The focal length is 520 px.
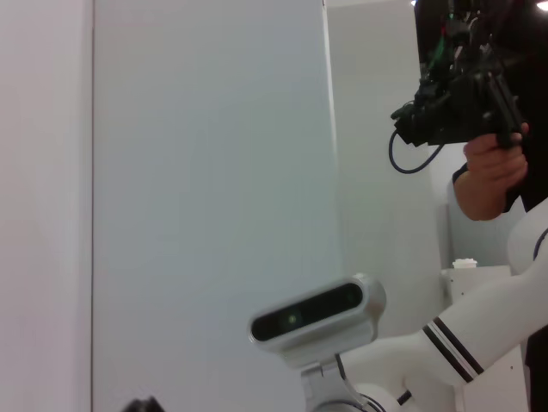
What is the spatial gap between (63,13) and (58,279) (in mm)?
404

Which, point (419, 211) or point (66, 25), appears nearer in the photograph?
point (66, 25)

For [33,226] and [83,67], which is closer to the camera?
[33,226]

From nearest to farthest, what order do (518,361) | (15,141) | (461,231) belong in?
(15,141), (518,361), (461,231)

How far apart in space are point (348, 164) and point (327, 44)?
3.591 feet

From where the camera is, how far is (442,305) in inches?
70.47

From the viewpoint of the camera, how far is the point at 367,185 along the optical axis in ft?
6.146

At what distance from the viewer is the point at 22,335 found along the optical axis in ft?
2.065

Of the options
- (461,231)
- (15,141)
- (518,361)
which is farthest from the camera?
(461,231)

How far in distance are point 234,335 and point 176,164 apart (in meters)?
0.275

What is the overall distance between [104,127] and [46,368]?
371 mm

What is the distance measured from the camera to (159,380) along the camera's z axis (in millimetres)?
777

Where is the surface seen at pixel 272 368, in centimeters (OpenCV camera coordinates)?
(-0.3, 23.6, 76.2)

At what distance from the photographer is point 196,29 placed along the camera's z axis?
84.5 centimetres

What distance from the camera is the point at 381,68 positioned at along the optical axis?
1933 millimetres

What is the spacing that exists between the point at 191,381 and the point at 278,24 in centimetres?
55.9

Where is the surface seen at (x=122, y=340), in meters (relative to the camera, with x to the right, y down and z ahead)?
(-0.228, 0.202, 0.791)

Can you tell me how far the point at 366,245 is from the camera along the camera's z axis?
6.019 ft

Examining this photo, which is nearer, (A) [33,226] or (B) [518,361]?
(A) [33,226]

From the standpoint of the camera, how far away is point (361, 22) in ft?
6.456

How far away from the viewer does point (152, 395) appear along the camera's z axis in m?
0.776

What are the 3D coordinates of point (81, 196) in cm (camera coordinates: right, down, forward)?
(-29.1, -1.5, 79.3)

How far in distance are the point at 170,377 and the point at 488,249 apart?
9.205ft
